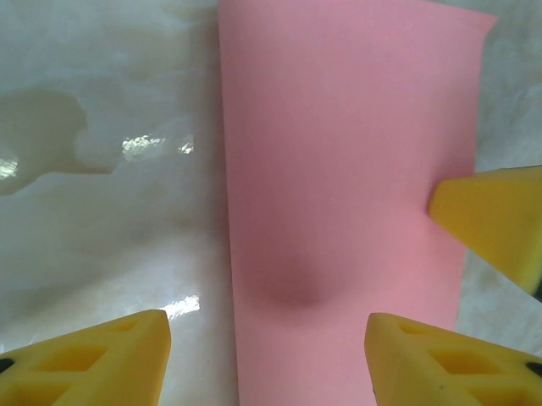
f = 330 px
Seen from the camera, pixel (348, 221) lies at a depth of 15.3 centimetres.
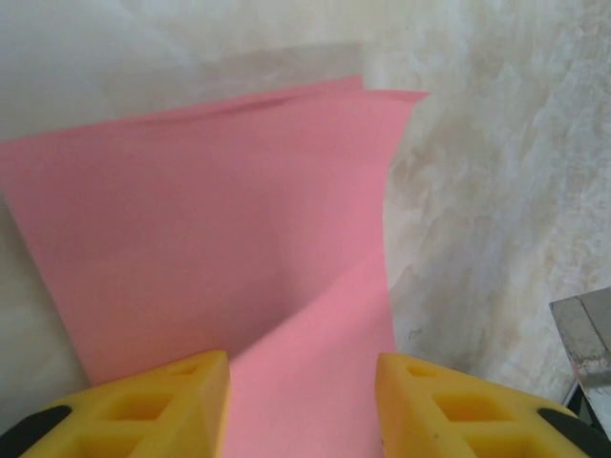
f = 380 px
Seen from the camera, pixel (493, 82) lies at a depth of 16.9 centimetres.
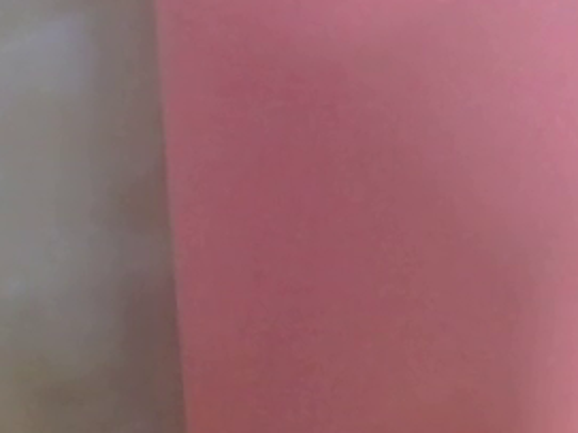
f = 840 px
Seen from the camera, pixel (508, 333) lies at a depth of 9.8 centimetres.
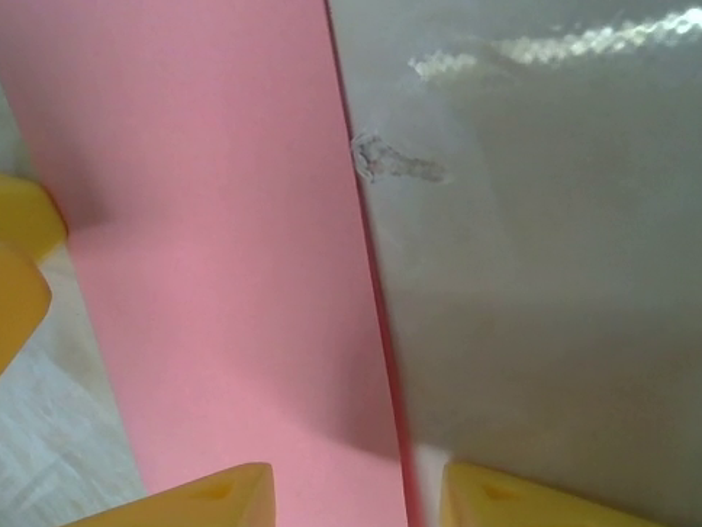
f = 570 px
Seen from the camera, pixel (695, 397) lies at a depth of 6.2 centimetres.
